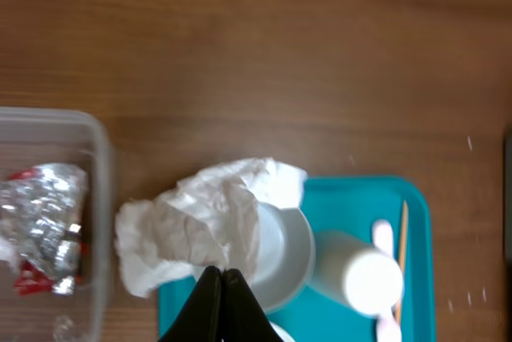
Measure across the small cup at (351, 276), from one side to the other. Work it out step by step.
Actual size ≈ 5.9 cm
Edges: (339, 302), (368, 244)
Size in pixels = √((368 - 339)² + (302 - 244)²) = 65 px
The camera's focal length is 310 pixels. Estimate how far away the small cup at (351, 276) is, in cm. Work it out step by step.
Depth = focal length × actual size / size in pixels = 310 × 5.9 / 65 = 28.1 cm
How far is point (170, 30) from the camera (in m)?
0.340
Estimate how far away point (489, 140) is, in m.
0.379
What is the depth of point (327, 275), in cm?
28.5
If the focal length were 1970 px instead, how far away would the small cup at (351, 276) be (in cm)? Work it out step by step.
Depth = focal length × actual size / size in pixels = 1970 × 5.9 / 65 = 178.8 cm
